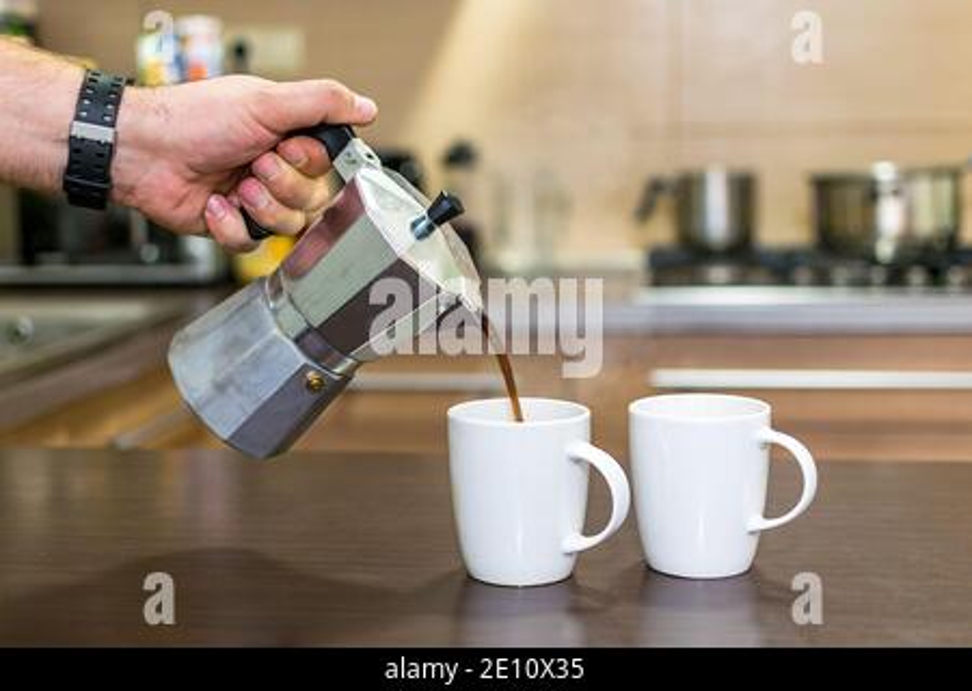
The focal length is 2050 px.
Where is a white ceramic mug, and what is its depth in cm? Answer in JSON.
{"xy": [525, 489], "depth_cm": 106.1}
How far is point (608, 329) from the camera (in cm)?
224.2
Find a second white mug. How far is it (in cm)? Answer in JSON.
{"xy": [707, 480], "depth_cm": 107.3}
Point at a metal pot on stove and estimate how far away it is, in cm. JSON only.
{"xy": [888, 212], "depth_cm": 245.8}
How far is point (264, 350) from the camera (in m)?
1.135
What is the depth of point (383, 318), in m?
1.104
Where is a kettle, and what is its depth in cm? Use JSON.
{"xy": [325, 303], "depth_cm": 111.5}
